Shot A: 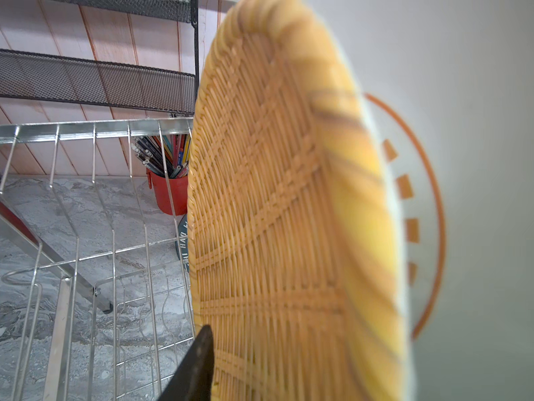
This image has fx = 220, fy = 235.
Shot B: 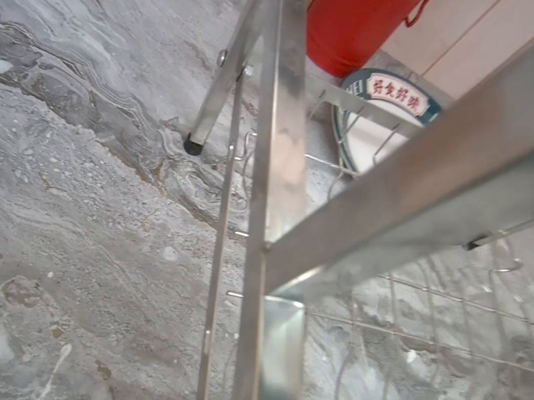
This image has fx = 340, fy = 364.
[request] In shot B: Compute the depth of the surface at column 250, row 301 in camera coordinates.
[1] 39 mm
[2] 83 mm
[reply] 2
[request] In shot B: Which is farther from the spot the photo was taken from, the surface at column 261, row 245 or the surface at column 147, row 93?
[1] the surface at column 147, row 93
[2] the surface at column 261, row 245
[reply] 1
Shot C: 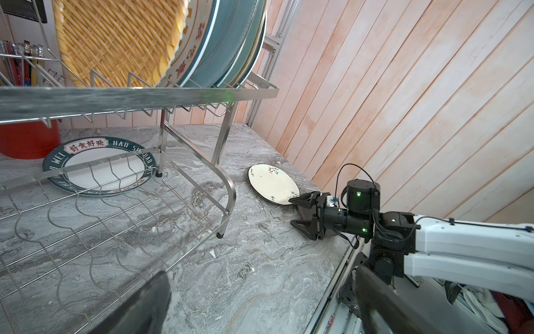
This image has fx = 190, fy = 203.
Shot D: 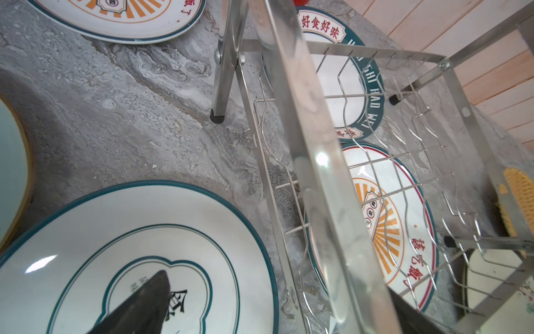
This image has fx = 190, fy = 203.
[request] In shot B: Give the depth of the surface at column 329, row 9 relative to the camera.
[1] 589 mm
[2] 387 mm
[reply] 2
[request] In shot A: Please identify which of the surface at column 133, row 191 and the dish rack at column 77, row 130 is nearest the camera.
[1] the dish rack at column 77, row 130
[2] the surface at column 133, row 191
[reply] 1
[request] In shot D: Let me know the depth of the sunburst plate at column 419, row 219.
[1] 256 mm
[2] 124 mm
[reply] 1
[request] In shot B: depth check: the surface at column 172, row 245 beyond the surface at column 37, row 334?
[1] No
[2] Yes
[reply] 2
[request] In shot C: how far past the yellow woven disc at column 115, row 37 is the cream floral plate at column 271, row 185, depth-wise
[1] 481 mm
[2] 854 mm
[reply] 1
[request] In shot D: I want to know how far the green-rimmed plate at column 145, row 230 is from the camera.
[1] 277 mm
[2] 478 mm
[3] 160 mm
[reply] 3
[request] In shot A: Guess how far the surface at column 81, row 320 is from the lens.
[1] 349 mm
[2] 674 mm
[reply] 1
